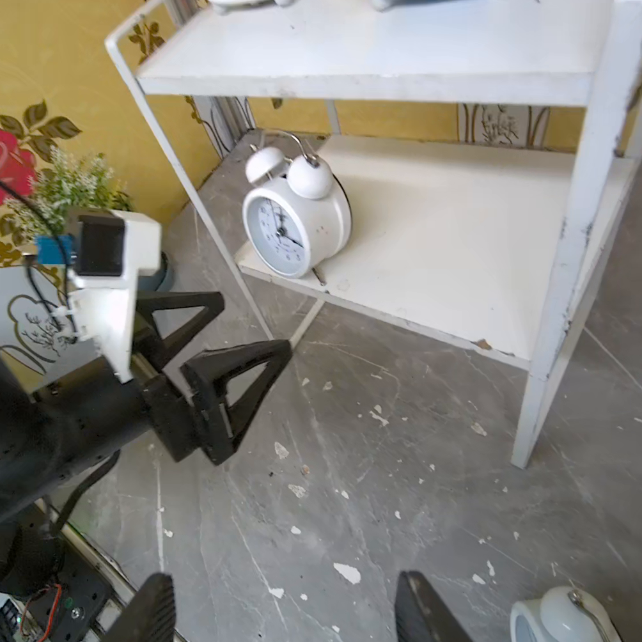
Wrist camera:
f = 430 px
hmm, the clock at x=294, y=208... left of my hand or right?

Right.

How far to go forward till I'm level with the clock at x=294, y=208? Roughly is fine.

27 cm.

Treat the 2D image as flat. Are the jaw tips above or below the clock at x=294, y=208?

Below.

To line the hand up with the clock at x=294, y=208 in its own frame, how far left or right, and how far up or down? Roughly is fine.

1 cm to the right, 3 cm up.

